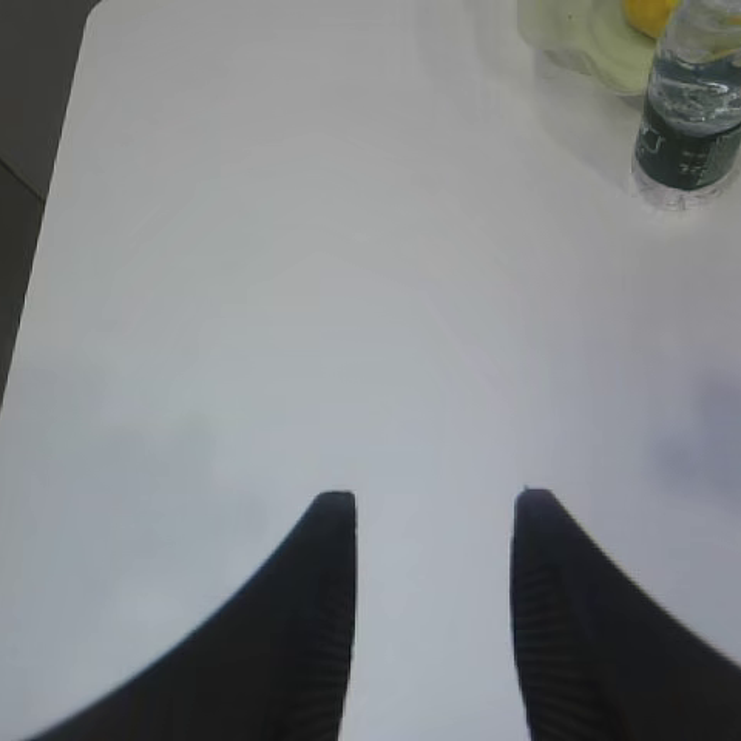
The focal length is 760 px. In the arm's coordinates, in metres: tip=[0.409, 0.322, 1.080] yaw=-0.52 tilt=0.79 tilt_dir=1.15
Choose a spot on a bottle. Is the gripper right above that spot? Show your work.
Bottle: at (715, 45)
Going straight down, the gripper lands at: (486, 643)
Offset right in the picture ≈ 0.126 m
Offset up in the picture ≈ 0.274 m
Picture right, in the arm's axes = (cos(yaw), sin(yaw)) = (cos(-0.52), sin(-0.52)) = (0.868, -0.497)
Picture up, in the arm's axes = (-sin(yaw), cos(yaw)) = (0.497, 0.868)
Move = offset right × picture right + offset up × picture up = 0.126 × (0.868, -0.497) + 0.274 × (0.497, 0.868) = (0.246, 0.175) m
Goal = tip + move = (0.409, 0.322) + (0.246, 0.175) = (0.655, 0.497) m
Distance to move = √(0.246² + 0.175²) = 0.302 m
Lined up (within 0.02 m)? 0.302 ≥ 0.02, so no
